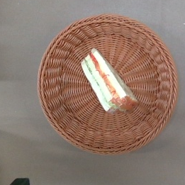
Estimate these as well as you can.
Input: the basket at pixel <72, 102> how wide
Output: 29.1 cm.
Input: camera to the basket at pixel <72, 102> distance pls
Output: 62.0 cm.
